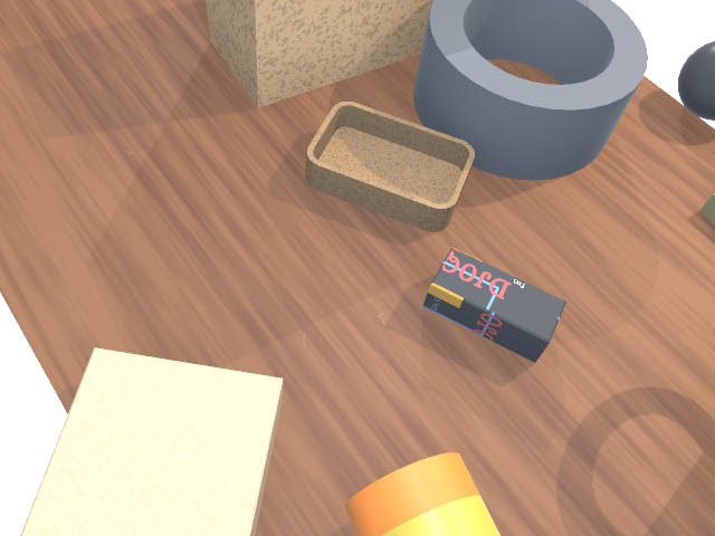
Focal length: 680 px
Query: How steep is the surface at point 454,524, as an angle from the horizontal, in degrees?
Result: 10 deg
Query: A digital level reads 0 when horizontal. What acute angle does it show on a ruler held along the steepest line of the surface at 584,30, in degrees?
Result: 90 deg
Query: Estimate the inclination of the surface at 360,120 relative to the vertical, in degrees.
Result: 0 deg
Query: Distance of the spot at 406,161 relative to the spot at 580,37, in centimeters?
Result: 12.0 centimeters
